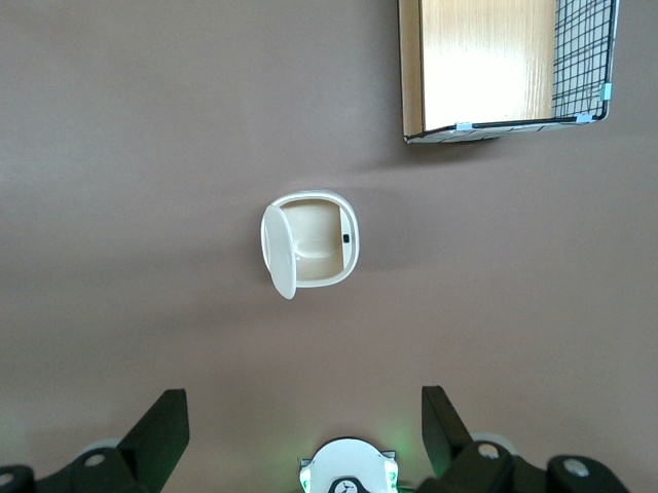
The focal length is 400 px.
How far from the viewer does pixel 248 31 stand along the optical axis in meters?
0.618

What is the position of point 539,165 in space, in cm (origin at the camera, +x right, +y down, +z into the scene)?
(34.2, -13.5, 65.5)

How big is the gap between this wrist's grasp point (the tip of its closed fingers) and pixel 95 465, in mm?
78

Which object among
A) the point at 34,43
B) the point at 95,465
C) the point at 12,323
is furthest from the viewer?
the point at 12,323

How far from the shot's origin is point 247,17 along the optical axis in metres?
0.614

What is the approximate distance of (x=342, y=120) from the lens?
25.34 inches

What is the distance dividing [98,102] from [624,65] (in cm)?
84.7

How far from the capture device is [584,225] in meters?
0.674

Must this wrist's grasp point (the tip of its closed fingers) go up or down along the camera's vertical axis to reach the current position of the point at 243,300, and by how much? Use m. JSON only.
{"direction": "down", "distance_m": 0.042}

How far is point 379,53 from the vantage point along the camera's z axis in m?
0.622

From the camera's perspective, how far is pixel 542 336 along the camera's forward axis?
715 mm

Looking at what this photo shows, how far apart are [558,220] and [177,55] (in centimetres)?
68.7

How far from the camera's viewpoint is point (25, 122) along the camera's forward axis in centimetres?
64.9

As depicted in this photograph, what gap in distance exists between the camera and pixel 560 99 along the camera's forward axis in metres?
0.487

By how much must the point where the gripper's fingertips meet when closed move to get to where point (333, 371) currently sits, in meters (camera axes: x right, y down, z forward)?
(0.010, 0.177, 0.578)

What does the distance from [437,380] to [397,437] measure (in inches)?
5.50

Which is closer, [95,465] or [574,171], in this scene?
[95,465]

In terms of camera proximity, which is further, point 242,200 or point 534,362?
point 534,362

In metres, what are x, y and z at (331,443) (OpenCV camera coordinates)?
(-0.004, 0.373, 0.749)

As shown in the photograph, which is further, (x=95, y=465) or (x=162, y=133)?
(x=162, y=133)

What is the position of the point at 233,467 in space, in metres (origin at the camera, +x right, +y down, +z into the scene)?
(-0.197, 0.437, 0.777)

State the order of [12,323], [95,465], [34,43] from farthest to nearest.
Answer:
[12,323], [34,43], [95,465]

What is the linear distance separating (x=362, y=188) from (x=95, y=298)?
1.697 ft

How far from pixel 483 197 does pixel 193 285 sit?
525mm

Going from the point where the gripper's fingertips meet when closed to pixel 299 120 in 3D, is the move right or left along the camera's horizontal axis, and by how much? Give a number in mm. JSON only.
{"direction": "left", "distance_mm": 45}

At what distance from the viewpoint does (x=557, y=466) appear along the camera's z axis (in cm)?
8.8

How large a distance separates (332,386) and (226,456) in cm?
25.9
